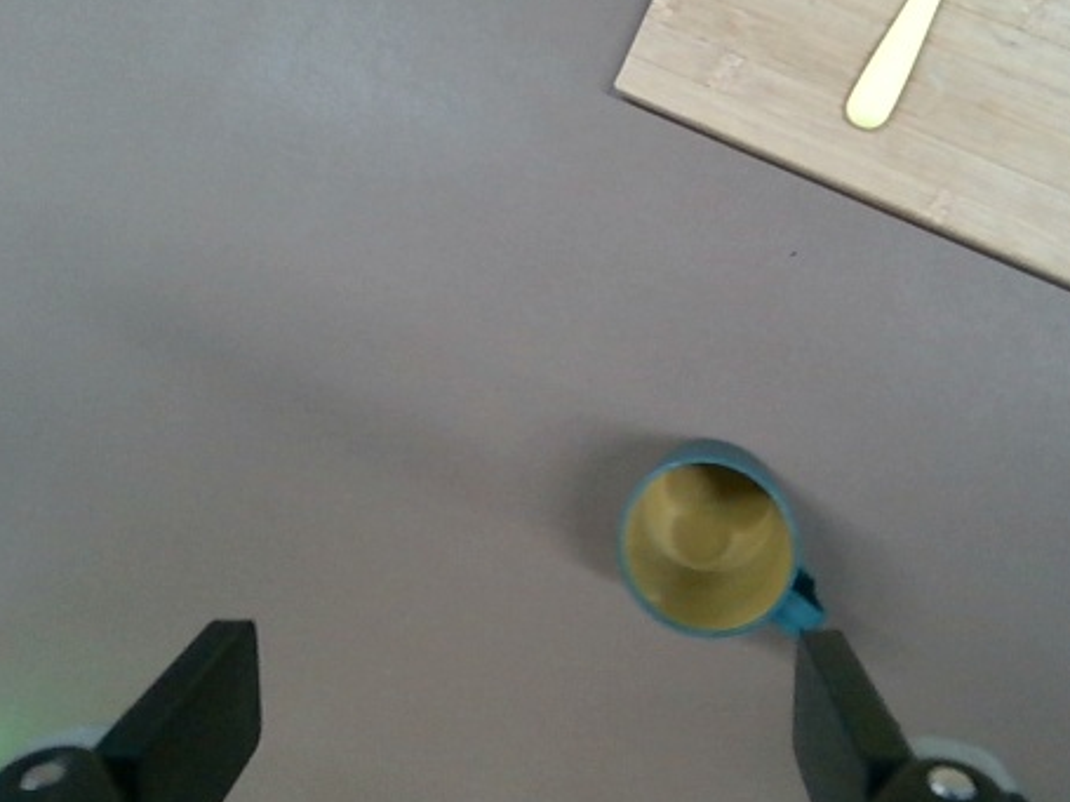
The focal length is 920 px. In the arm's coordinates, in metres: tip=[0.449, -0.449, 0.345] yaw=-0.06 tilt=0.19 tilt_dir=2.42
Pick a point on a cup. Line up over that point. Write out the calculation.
Cup: at (711, 563)
Spot straight below the gripper: (661, 459)
Offset right in the image ≈ 0.026 m
Offset up in the image ≈ -0.055 m
Image right, in the arm's axes = (cos(yaw), sin(yaw)) = (cos(-0.06), sin(-0.06)) = (0.998, -0.060)
Image up, in the arm's axes = (-sin(yaw), cos(yaw)) = (0.060, 0.998)
Move = offset right × image right + offset up × image up = 0.026 × (0.998, -0.060) + (-0.055) × (0.060, 0.998) = (0.023, -0.056) m
New position = tip + move = (0.449, -0.449) + (0.023, -0.056) = (0.472, -0.505) m
Length of the move = √(0.023² + (-0.056)²) = 0.061 m
Lined up to begin with (within 0.02 m)? 0.061 ≥ 0.02, so no
